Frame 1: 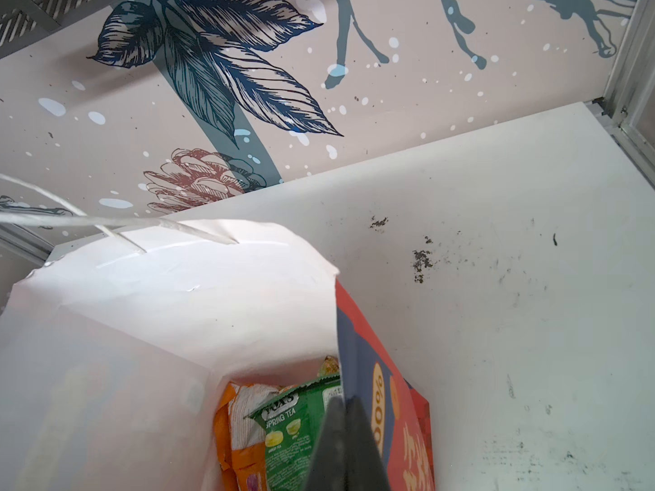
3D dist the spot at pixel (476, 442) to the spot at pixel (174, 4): 59 cm.
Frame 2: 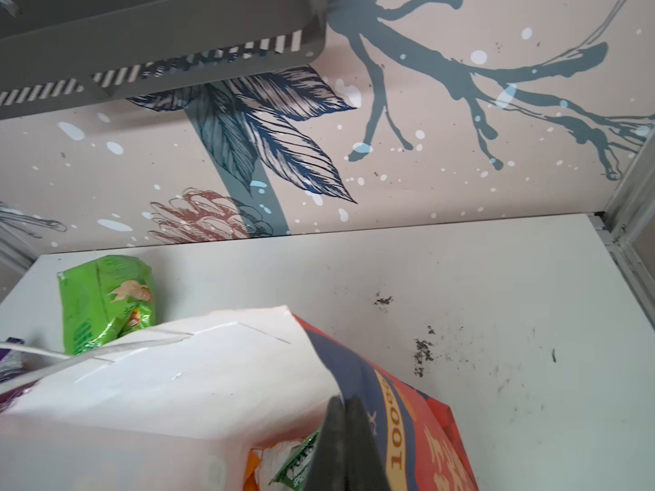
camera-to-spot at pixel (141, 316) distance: 49 cm.
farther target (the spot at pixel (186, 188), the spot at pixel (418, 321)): The spot at pixel (186, 188).
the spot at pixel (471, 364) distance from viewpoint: 38 cm.
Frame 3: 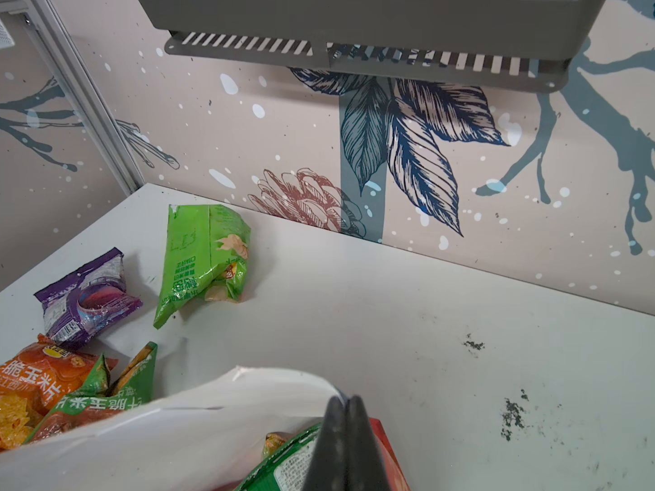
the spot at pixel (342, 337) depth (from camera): 46 cm.
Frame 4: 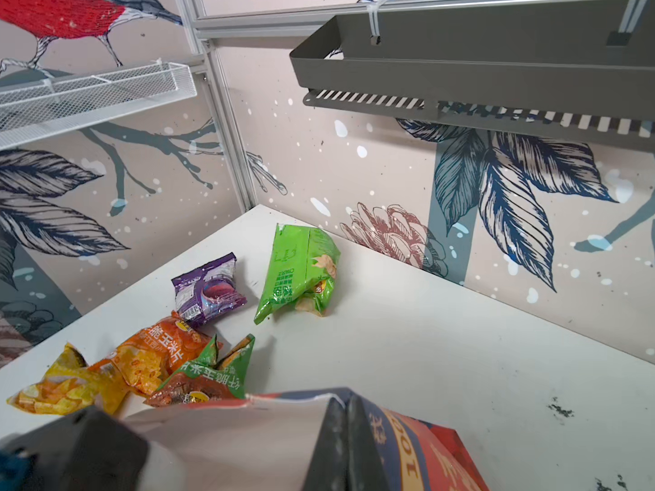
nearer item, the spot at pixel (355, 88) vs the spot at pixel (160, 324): The spot at pixel (355, 88).
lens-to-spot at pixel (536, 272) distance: 48 cm.
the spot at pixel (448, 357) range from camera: 47 cm.
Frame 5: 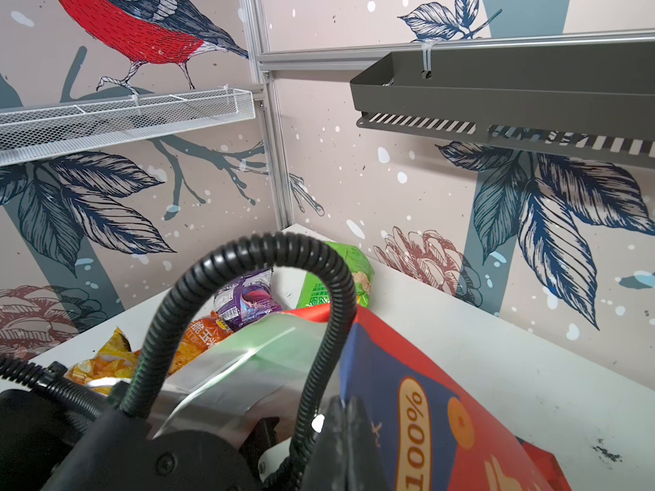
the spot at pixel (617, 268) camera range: 42 cm.
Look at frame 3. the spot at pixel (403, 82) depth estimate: 41 cm.
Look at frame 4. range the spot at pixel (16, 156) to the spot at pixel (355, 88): 60 cm.
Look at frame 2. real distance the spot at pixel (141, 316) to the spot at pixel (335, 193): 36 cm.
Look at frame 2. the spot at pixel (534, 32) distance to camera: 32 cm.
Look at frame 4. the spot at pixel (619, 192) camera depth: 37 cm.
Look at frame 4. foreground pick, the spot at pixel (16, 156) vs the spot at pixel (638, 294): The spot at pixel (638, 294).
